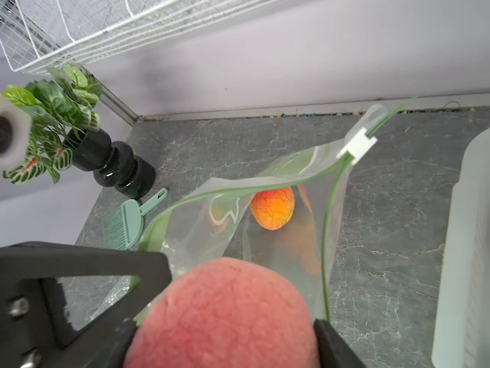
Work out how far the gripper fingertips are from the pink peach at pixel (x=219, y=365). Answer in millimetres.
roughly 27 mm

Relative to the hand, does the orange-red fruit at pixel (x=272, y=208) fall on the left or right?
right

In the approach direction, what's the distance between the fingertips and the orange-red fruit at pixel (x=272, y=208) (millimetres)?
roughly 232 mm

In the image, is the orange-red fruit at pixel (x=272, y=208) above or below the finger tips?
above

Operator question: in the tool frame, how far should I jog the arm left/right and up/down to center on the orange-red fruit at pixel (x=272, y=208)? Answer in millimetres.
right: 64 mm / down: 81 mm

